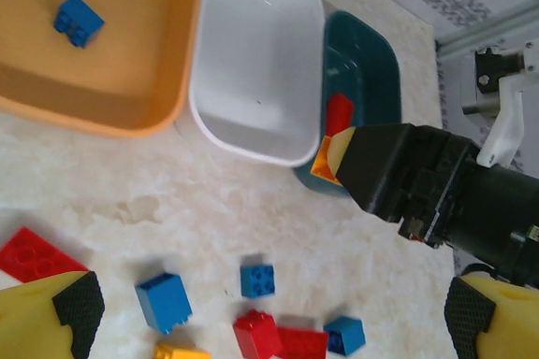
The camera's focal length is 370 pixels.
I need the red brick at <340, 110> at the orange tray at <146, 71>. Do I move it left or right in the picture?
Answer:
left
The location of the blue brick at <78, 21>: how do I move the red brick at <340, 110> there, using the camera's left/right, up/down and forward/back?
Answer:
10.1 inches left, then 1.9 inches up, then 8.0 inches back
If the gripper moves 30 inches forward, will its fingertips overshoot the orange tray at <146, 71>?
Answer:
yes
